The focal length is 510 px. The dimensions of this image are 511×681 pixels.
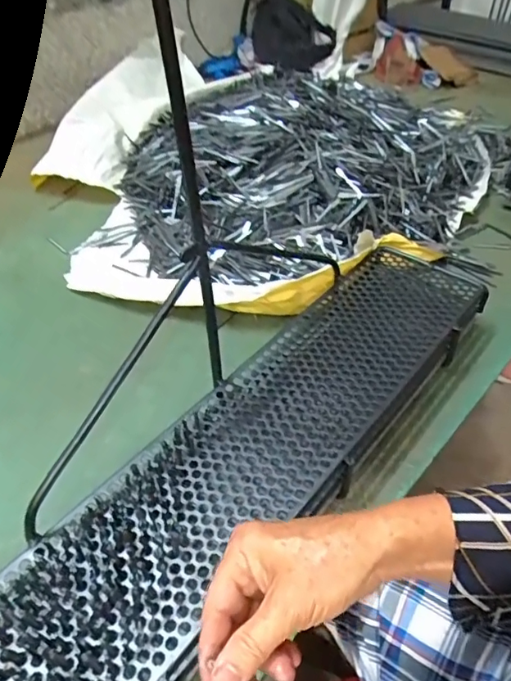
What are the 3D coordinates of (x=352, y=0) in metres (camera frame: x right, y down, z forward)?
(0.261, -0.914, 1.361)

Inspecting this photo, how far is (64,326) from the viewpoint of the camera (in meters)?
0.656

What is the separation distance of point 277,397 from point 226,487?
0.352 feet

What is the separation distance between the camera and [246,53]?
1.425 m

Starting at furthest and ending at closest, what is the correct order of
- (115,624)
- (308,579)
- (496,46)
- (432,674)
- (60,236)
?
(496,46)
(60,236)
(432,674)
(115,624)
(308,579)

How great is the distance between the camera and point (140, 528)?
1.287 ft

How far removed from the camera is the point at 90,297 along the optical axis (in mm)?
696

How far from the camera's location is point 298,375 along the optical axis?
513mm

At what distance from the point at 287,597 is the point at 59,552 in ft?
0.624

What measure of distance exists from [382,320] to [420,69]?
1139mm

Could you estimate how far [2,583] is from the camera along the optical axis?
0.366 m

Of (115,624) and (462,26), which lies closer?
(115,624)

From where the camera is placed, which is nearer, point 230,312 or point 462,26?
point 230,312

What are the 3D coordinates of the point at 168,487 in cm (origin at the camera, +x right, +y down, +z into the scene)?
(-7.2, 12.1, 41.8)

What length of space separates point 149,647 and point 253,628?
0.098 metres

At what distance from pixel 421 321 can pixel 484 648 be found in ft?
1.013

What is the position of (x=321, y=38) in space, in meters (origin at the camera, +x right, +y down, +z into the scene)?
(0.179, -0.821, 1.378)

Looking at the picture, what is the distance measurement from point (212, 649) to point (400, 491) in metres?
0.258

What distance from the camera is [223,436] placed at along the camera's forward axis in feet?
1.507

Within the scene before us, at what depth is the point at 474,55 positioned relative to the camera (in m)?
1.474

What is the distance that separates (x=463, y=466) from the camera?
120.7cm

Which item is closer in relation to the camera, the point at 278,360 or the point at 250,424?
the point at 250,424

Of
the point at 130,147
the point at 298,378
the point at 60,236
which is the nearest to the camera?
the point at 298,378
